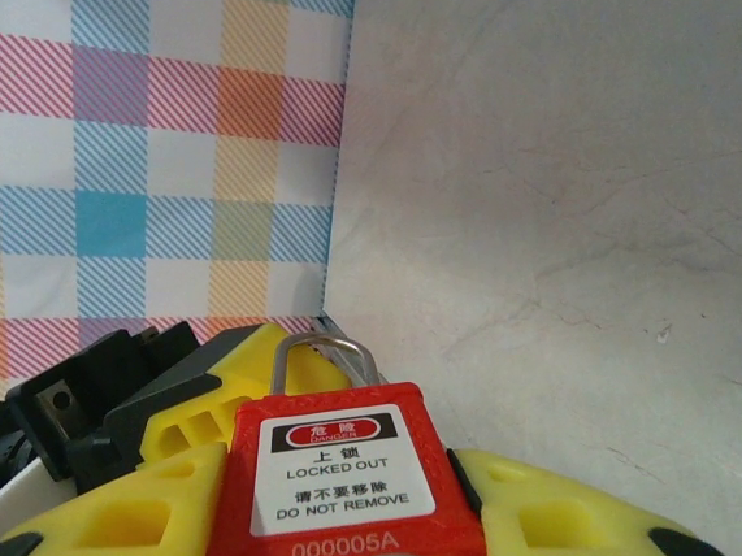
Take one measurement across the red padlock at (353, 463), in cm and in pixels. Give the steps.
Actual size ≈ 3.8 cm
Edges: (226, 463), (458, 463)
Apparent size = 458 - 226 = 232 px
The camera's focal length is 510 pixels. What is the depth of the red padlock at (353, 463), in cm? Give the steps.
Depth = focal length · actual size / apparent size = 510 · 3.8 / 232 = 8.4 cm
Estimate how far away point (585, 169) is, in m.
0.296
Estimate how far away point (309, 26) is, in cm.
68.6
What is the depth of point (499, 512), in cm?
6.7
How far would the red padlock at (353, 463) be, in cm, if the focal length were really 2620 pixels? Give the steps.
Depth = focal length · actual size / apparent size = 2620 · 3.8 / 232 = 42.9 cm
